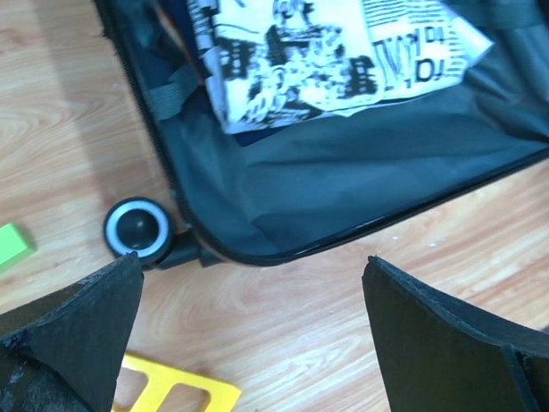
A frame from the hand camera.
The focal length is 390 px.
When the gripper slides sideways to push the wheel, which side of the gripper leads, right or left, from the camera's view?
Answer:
left
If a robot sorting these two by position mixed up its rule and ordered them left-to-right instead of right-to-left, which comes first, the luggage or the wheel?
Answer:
the wheel
